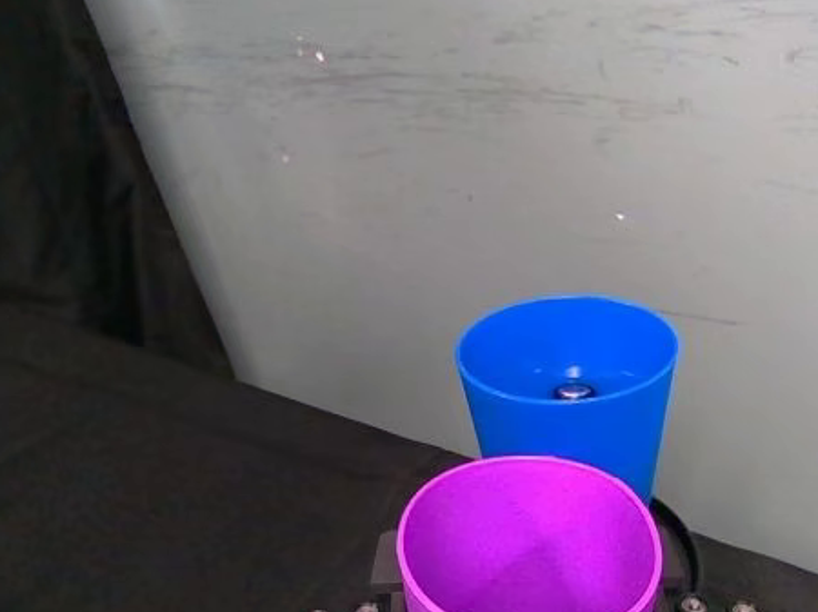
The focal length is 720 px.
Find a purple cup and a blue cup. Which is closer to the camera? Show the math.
Purple cup: at (529, 554), depth: about 15.9 cm
Blue cup: at (566, 373), depth: about 23.1 cm
Compare the depths: 15.9 < 23.1
Closer to the camera: purple cup
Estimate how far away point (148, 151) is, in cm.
97.3
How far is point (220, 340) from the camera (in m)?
1.02
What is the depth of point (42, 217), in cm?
78.5
